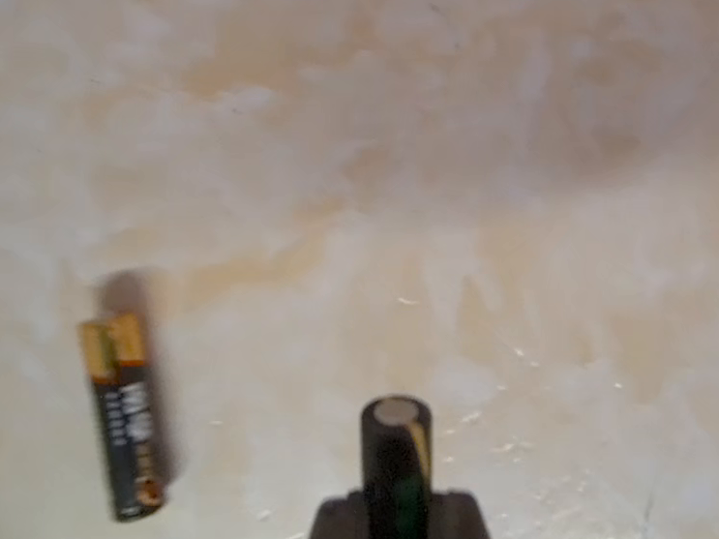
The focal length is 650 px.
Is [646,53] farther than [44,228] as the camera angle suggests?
No

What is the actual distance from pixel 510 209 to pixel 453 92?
0.03 meters

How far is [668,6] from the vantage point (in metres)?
0.16

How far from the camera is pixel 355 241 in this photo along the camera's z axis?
7.01 inches

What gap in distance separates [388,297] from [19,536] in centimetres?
12.2

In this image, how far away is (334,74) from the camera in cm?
17.2

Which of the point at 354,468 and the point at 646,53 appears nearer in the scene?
the point at 646,53

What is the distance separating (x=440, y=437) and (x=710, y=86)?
0.374 ft

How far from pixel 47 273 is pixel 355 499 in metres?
0.12

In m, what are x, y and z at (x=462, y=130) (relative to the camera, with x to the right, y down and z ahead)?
(0.028, -0.036, 0.171)

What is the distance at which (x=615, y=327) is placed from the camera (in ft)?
0.58

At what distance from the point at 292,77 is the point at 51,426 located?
11.3cm

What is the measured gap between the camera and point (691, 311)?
173mm

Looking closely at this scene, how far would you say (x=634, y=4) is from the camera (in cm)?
16.3

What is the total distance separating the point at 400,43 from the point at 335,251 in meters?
0.06

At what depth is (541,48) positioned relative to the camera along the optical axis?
0.17 meters

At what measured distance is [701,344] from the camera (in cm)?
17.4

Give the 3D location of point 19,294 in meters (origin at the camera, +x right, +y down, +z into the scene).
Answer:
(-0.094, 0.005, 0.188)

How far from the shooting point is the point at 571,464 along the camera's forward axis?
18.2 centimetres

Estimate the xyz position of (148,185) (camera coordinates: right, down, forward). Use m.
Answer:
(-0.057, -0.023, 0.181)
